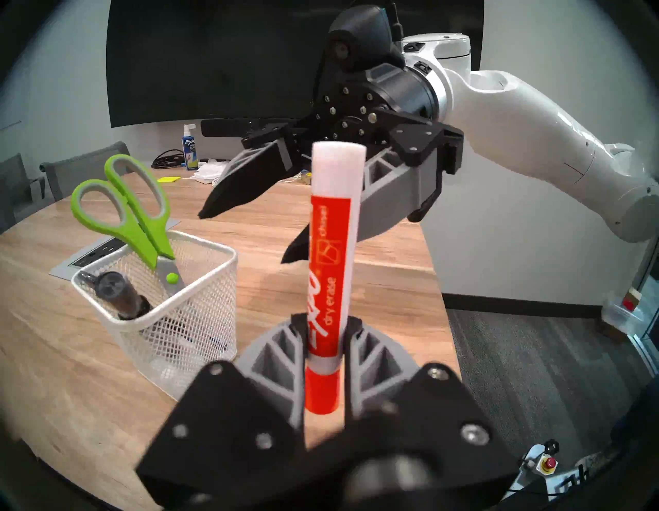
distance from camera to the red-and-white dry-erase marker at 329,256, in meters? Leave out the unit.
0.09
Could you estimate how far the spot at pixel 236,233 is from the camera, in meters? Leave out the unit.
0.48
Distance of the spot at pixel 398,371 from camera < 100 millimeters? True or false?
true
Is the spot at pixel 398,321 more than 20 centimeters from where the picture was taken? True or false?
true
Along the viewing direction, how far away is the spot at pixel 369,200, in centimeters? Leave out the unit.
10
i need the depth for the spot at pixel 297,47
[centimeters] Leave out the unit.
83
